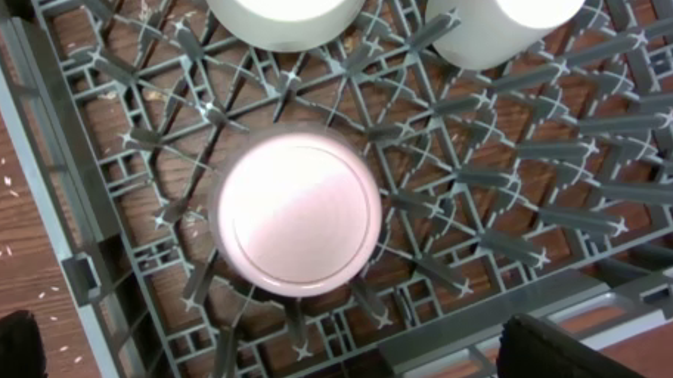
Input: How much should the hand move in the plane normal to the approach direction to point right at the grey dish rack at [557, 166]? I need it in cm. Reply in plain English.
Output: Go 22.2 centimeters to the right and 8.4 centimeters down.
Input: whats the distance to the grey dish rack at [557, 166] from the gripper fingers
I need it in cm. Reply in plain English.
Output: 35.7 centimeters away.
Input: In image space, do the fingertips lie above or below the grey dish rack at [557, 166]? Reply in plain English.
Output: The fingertips appear below the grey dish rack at [557, 166] in the picture.
